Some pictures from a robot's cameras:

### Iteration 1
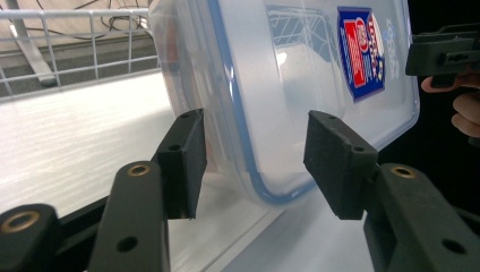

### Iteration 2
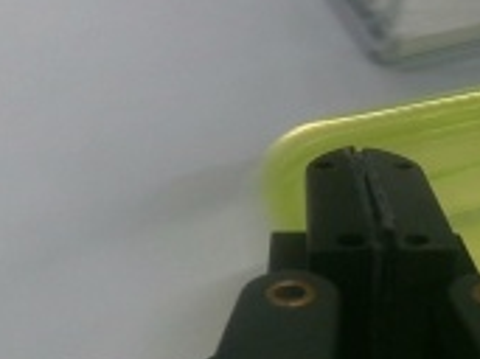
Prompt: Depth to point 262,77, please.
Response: 0.247 m

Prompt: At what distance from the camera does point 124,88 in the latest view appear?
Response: 0.243 m

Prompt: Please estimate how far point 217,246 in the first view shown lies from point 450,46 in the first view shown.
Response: 0.307 m

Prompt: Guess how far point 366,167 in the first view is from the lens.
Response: 0.078 m

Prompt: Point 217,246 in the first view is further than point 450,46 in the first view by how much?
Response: 0.141 m

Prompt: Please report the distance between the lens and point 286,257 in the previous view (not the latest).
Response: 0.350 m

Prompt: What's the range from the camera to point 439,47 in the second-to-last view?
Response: 0.174 m

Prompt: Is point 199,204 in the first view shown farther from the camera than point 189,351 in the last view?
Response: yes

